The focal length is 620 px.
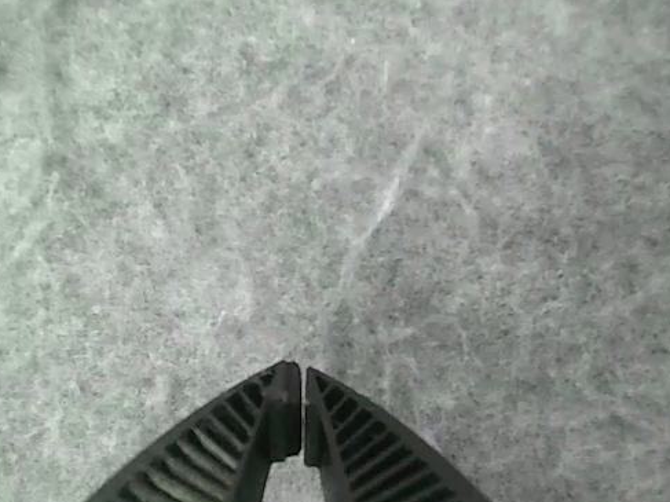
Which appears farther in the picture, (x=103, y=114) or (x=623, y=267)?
(x=103, y=114)

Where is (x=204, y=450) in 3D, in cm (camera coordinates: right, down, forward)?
(-2.1, 3.3, 10.0)

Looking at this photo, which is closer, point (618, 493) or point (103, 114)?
point (618, 493)

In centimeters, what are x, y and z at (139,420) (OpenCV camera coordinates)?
(-4.5, 3.9, 14.2)

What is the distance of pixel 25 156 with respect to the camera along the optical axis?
0.155m

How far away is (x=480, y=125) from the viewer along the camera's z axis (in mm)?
139

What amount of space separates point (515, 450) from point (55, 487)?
10.5 cm

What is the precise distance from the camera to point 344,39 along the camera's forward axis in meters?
0.147

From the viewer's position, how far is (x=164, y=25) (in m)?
0.154

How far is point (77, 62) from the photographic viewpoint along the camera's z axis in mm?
156

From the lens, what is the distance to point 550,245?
13.3 cm

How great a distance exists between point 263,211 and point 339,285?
2.5cm

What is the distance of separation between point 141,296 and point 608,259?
10.5cm

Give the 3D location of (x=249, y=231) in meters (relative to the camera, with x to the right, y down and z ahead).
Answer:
(-0.020, -0.004, 0.144)

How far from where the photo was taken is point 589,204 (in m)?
0.133

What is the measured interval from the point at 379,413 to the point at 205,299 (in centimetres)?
5.4

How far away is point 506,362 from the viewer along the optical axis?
0.432ft

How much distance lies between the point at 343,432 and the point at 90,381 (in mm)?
70

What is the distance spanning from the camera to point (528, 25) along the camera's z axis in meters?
0.141

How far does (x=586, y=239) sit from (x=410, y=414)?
5.3cm
